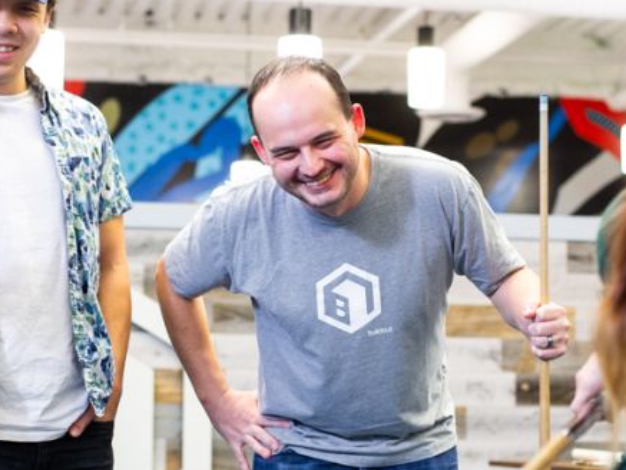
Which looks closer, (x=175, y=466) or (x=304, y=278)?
(x=304, y=278)

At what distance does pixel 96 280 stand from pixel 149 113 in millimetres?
7280

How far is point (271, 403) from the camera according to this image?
249 cm

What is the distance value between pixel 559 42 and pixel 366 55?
1.85 meters

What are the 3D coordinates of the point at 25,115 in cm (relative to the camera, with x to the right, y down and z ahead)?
(-52, -22, 234)

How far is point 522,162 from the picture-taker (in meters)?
9.83

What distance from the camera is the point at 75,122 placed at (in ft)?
7.86

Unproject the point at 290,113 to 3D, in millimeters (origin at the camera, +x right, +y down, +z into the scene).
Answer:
(-41, -216, 2295)

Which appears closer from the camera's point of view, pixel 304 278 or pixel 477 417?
pixel 304 278

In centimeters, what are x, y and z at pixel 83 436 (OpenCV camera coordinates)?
(-41, 36, 227)

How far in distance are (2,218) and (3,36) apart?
318 mm

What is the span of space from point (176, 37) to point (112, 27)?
106cm

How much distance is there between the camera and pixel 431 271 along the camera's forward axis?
245 centimetres

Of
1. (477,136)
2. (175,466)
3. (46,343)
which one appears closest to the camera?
(46,343)

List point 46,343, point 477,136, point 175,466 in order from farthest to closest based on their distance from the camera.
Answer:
point 477,136, point 175,466, point 46,343

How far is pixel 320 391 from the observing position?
2407mm

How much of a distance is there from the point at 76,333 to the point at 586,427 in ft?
2.99

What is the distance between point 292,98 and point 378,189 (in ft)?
0.92

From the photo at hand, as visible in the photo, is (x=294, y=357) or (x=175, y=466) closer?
(x=294, y=357)

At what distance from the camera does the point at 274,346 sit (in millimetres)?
2498

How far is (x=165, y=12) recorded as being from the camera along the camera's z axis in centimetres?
991

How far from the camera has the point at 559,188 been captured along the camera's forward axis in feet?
31.8

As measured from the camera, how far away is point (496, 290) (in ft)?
8.50
